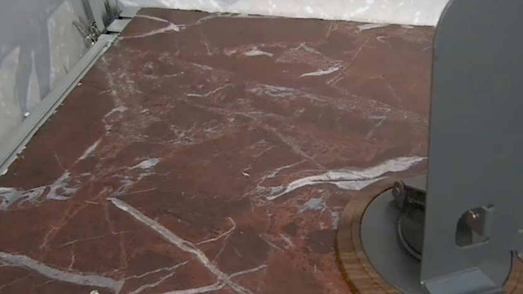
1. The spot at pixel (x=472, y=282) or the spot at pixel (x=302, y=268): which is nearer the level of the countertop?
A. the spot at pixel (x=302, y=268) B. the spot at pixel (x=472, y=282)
A. the spot at pixel (x=302, y=268)
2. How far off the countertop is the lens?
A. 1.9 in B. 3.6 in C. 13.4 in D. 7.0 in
D. 7.0 in
